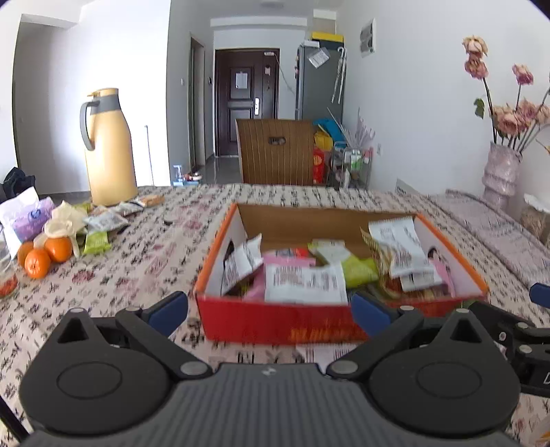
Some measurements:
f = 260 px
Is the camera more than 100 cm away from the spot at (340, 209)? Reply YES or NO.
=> NO
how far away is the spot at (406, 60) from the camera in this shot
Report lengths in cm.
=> 121.6 cm.
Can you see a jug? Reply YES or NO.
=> YES
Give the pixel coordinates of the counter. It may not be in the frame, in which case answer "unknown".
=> (165, 254)
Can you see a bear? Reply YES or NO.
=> NO
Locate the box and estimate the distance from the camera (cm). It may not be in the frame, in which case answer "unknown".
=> (275, 323), 22.5 cm
